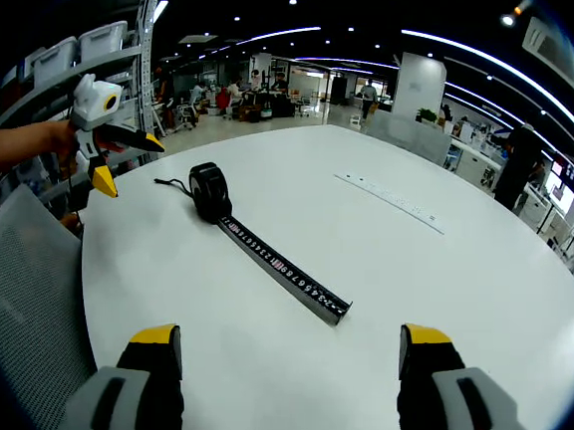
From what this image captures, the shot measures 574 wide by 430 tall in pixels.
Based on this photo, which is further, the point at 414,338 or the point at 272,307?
the point at 272,307

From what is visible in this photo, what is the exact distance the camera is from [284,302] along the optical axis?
223 millimetres

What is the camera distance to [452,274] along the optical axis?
0.844 ft

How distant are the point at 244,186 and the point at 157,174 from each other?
0.271m

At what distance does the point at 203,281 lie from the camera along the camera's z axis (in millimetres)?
237

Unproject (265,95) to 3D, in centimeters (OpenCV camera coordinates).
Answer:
(-51.9, -284.7, 438.3)

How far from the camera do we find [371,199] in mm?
431

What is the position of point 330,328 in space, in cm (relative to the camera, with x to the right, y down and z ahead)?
(4.6, 12.1, 19.6)

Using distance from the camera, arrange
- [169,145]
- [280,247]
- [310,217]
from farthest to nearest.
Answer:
[169,145] > [310,217] > [280,247]

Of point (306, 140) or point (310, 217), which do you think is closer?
point (310, 217)

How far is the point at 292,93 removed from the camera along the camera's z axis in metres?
5.068

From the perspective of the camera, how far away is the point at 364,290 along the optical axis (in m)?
0.239

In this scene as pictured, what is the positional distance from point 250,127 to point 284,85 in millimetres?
2263

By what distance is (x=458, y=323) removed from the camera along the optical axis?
18.3 cm

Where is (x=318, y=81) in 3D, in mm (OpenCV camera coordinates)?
(835, -3768, 4980)

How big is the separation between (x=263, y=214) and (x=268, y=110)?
4.696 metres

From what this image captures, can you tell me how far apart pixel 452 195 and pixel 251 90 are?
5.215m

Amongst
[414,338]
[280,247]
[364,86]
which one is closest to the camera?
[414,338]

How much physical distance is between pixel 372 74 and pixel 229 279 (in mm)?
6432

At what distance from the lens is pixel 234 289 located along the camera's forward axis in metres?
0.233

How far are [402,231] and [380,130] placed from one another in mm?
819

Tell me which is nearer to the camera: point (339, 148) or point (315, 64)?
point (339, 148)

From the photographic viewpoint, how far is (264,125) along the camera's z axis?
392.1 cm
